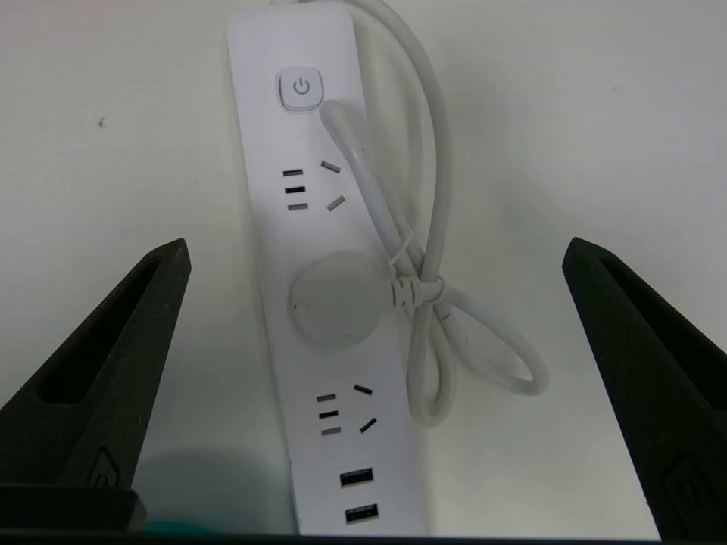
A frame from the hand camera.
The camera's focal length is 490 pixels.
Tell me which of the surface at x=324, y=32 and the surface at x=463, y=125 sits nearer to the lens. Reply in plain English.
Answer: The nearer one is the surface at x=324, y=32.
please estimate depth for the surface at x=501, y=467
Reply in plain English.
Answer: 0.243 meters.
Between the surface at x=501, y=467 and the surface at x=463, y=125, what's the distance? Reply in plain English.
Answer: approx 0.168 meters
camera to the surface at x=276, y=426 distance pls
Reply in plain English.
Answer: About 0.213 meters from the camera.
